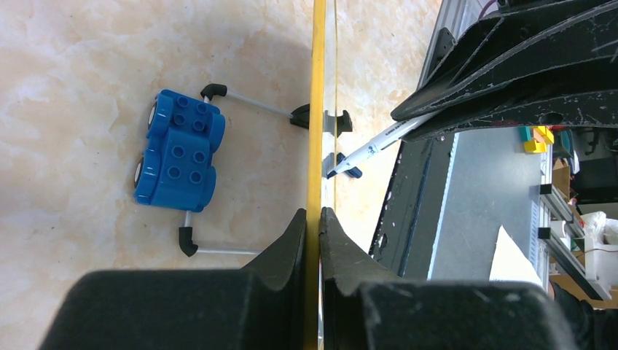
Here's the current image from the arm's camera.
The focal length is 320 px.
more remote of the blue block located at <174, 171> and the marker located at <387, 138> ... blue block
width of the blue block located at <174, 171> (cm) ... 4.9
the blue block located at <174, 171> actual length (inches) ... 3.5
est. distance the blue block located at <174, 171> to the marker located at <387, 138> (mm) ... 156
